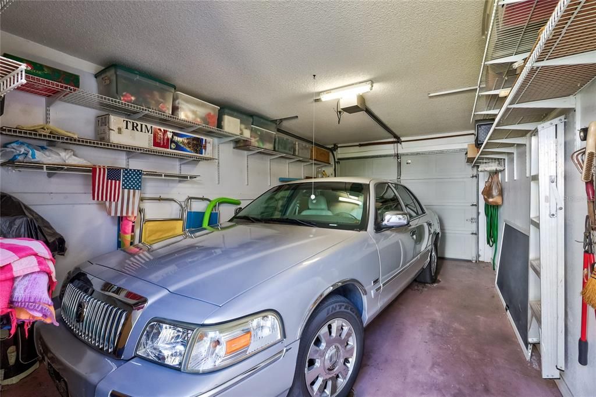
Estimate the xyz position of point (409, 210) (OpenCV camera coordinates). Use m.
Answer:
(1.38, 0.15, 3.17)

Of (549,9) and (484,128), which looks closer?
(549,9)

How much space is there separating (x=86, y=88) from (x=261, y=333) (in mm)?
2985

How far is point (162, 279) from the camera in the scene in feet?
4.07

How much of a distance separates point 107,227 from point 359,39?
10.3ft

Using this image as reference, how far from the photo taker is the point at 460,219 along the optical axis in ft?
18.4

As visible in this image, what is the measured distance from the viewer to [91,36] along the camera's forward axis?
214cm

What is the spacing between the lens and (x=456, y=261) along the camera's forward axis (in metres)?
5.46

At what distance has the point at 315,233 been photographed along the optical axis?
1.94 metres

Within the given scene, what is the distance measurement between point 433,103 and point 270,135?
2.58m

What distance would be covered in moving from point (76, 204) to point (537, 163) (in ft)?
14.0

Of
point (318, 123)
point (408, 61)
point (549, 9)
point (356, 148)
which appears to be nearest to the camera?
point (549, 9)

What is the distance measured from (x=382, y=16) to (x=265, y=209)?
6.17 feet

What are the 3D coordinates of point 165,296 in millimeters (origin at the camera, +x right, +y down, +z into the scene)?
(-582, 426, 1122)

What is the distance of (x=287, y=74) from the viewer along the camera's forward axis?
2.80 metres

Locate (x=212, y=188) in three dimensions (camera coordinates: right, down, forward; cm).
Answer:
(-134, -16, 400)

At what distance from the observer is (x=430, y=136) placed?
5793mm

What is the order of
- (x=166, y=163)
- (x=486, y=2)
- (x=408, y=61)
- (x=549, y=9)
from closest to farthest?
(x=549, y=9)
(x=486, y=2)
(x=408, y=61)
(x=166, y=163)

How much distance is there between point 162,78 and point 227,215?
212cm

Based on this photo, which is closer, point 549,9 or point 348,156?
point 549,9

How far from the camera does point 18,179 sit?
7.14ft

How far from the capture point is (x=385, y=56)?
2436 mm
